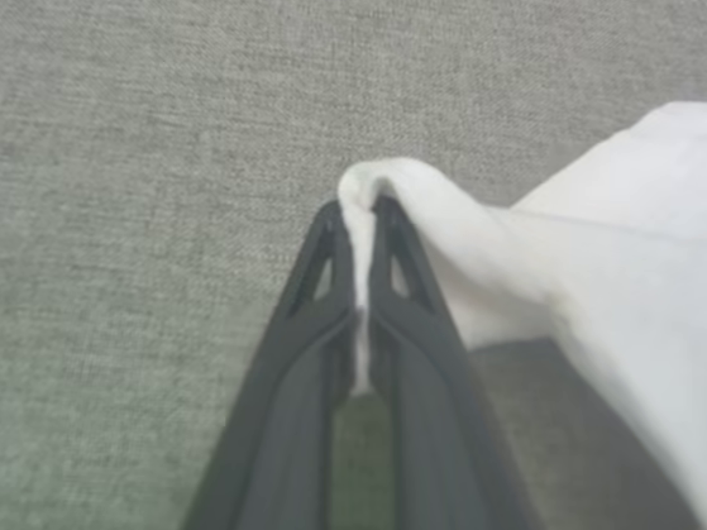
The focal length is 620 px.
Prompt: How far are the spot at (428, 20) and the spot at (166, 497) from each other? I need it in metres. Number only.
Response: 0.121

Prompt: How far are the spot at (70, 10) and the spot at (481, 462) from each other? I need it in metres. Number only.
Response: 0.133

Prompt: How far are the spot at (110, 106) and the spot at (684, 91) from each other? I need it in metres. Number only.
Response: 0.142

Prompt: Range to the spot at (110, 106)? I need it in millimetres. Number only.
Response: 128

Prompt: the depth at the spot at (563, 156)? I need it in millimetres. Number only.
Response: 140

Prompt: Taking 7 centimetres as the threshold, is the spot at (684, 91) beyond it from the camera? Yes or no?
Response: yes

